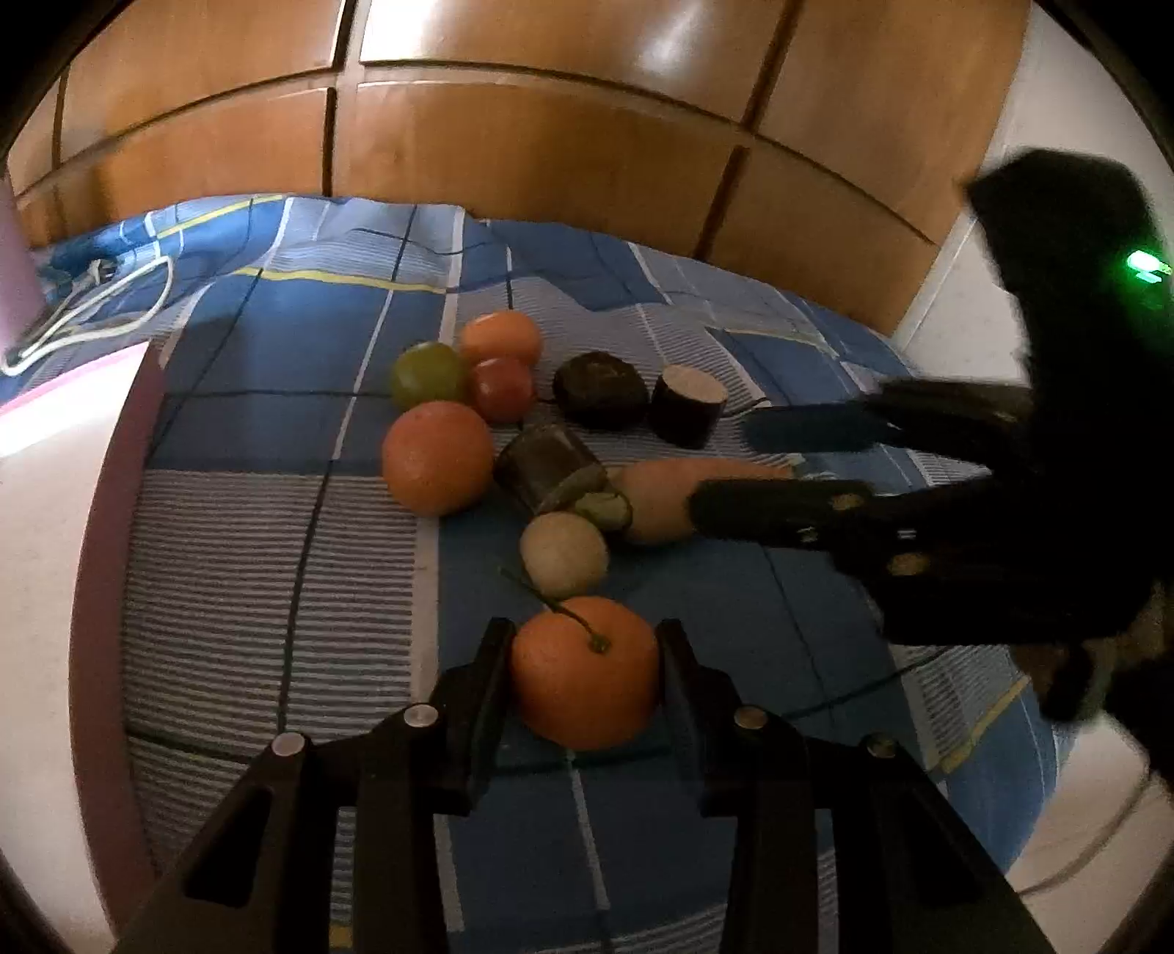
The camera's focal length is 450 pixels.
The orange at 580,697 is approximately 3 cm in width.
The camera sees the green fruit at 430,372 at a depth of 16 cm.
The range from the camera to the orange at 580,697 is 9 cm.
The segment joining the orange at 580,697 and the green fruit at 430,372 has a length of 13 cm.
